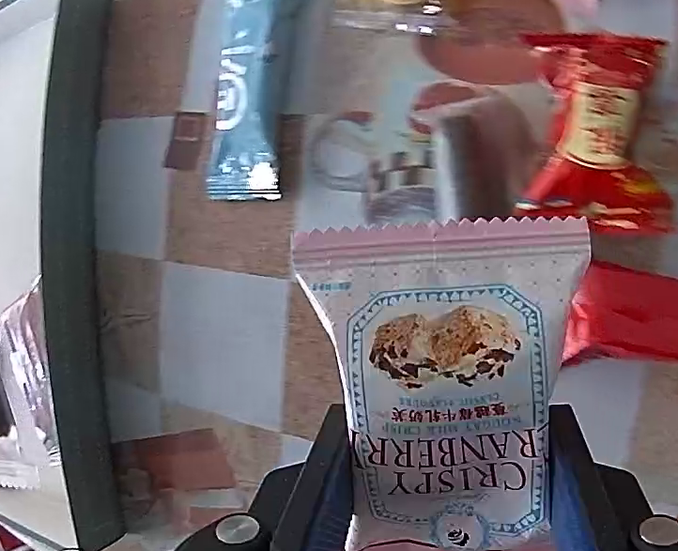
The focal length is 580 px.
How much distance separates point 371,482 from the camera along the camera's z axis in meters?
0.105

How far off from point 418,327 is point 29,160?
0.288 m

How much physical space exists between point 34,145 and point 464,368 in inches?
11.65

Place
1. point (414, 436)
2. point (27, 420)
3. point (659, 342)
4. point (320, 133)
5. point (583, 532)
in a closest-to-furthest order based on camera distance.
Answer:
point (583, 532), point (414, 436), point (659, 342), point (320, 133), point (27, 420)

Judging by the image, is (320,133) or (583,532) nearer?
(583,532)

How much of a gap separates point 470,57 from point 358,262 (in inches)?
4.77

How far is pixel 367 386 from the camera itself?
10.6 centimetres

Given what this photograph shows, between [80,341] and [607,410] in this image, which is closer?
[607,410]

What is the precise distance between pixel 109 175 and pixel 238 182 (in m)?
0.088

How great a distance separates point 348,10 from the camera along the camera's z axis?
21.2 cm

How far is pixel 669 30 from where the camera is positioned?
160 mm

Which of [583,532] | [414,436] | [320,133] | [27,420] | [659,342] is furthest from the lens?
[27,420]

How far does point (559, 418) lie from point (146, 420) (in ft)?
0.725

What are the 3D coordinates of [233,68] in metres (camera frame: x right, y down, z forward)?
(-0.044, -0.081, 0.219)

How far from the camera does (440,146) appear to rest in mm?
188

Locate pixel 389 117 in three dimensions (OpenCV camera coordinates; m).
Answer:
(0.017, -0.058, 0.207)

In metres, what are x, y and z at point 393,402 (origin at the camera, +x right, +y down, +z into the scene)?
(0.010, 0.023, 0.105)

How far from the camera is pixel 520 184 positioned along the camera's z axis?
187mm

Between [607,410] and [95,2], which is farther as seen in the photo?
[95,2]

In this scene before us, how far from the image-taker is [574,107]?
15.2 centimetres

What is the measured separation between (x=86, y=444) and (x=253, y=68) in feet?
0.637

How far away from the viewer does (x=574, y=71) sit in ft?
0.507

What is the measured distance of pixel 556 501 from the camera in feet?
0.310
